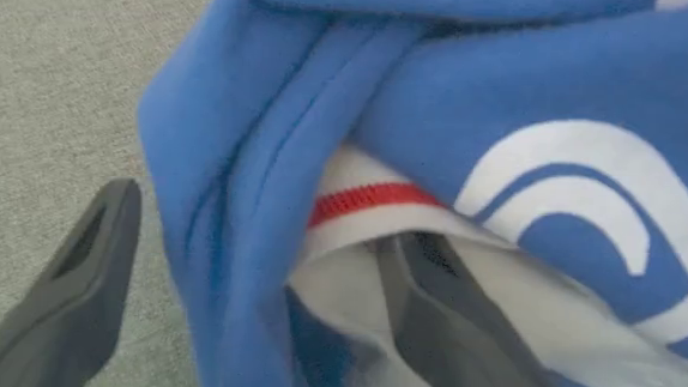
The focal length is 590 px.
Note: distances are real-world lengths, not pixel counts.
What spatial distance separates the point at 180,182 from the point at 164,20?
14.2 centimetres

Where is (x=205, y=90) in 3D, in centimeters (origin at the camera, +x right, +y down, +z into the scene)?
(-2.3, -1.7, 9.6)

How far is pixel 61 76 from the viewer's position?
19.9cm

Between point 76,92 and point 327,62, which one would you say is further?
point 76,92

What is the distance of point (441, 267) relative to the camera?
0.302ft

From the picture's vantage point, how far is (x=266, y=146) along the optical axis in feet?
0.313

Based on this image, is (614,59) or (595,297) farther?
(595,297)

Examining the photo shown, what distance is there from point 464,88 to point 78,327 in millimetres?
65

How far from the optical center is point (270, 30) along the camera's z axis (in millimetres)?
94

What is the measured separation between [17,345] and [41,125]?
0.451 ft

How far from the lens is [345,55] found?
0.095m

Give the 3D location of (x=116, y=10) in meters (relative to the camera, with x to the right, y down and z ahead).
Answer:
(-0.090, -0.072, 0.222)

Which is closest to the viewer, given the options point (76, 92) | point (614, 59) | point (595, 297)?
point (614, 59)

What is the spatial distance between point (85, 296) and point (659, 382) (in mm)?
108

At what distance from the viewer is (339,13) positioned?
0.315ft

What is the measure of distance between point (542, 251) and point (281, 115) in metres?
0.047

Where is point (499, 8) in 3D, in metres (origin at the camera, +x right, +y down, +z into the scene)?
(0.024, -0.028, 0.090)

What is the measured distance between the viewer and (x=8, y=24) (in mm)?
214

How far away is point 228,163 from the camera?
100 mm

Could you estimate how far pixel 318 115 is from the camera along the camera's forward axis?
0.093m

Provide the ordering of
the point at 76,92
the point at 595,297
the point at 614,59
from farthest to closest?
the point at 76,92
the point at 595,297
the point at 614,59

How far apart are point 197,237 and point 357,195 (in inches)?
1.11
